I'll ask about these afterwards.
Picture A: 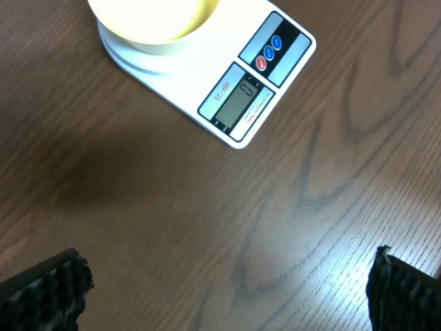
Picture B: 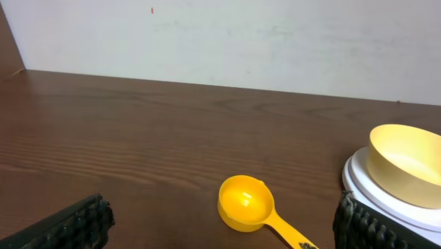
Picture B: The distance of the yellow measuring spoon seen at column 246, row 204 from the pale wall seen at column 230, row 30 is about 400 millimetres.
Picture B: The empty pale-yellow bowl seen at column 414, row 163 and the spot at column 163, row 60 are 530 millimetres apart.
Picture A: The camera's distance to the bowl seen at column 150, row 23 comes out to 295 millimetres.
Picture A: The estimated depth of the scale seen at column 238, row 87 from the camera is 311 millimetres.
